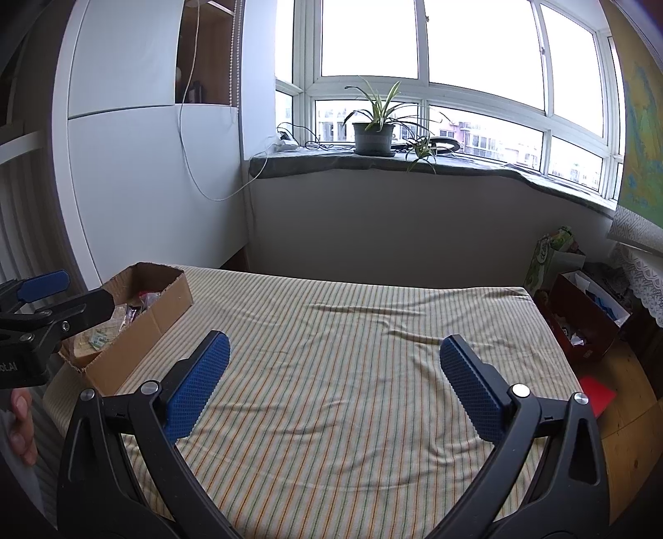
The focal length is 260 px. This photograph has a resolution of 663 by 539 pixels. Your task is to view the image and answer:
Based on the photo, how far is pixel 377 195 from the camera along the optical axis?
0.780 metres

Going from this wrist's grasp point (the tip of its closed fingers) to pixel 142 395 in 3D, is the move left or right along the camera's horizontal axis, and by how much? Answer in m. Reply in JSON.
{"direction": "left", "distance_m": 0.062}

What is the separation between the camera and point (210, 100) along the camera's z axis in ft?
2.280

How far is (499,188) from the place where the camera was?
68.2 centimetres

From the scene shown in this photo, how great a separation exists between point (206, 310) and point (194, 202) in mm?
384

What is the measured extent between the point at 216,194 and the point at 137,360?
1.921 feet

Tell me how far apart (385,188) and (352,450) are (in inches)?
28.21

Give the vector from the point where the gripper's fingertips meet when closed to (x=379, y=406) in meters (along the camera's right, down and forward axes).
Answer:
(0.051, 0.123, 0.119)

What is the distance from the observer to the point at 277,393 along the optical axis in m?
0.262

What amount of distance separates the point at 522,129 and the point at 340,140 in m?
1.215

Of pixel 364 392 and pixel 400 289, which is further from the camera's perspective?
pixel 400 289

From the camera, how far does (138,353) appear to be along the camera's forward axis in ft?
0.882

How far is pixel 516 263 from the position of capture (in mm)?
778

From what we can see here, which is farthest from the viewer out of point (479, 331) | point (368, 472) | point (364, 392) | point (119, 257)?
point (119, 257)

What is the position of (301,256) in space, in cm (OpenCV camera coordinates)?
(-11.3, -2.1, 93.7)

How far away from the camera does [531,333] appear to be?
30.9cm

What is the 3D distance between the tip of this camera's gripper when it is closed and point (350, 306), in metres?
0.277

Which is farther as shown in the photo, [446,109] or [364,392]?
[446,109]

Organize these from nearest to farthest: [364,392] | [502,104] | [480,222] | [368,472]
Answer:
[368,472] < [364,392] < [480,222] < [502,104]

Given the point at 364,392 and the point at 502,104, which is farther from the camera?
the point at 502,104

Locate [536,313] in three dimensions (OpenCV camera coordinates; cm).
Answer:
(37.4, 9.4, 35.2)

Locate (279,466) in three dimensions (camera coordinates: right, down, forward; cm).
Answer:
(-5.0, 19.3, 18.1)

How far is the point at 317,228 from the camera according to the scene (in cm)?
87.3

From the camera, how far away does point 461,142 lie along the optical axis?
1.294 meters

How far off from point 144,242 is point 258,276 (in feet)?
0.974

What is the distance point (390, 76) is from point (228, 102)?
101.6cm

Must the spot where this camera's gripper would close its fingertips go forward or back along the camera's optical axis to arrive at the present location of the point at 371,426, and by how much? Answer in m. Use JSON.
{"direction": "forward", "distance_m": 0.094}
